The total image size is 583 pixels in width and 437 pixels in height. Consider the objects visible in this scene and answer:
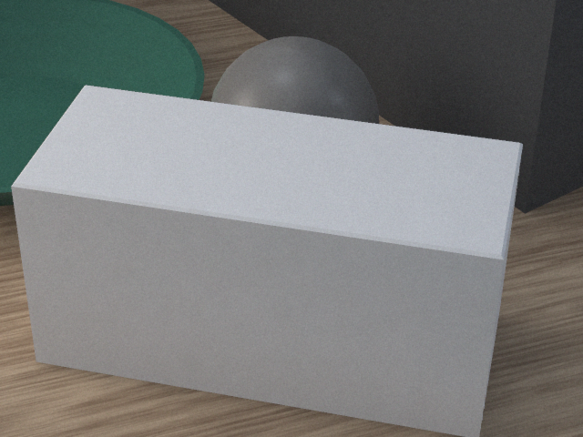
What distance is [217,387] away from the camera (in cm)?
35.9

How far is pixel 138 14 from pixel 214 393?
0.623ft

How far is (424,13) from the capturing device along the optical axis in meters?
0.441

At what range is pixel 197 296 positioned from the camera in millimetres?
341

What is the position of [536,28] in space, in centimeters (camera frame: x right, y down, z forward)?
(7.6, -5.9, 39.8)

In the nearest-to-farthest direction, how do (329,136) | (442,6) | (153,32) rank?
(329,136) → (442,6) → (153,32)

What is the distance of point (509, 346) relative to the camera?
379 millimetres

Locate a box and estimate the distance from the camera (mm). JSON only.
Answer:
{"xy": [270, 255], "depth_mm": 327}

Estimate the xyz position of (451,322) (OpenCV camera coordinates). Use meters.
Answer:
(0.041, 0.027, 0.326)

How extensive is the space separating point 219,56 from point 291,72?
12.4cm

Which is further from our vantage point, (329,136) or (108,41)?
(108,41)

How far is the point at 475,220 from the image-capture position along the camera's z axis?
32.3 cm

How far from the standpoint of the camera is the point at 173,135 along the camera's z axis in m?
0.353

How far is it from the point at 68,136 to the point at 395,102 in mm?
157

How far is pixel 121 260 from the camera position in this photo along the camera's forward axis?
13.39 inches

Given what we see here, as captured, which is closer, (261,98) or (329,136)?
(329,136)

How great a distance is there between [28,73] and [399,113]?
5.71 inches

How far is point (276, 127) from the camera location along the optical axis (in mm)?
358
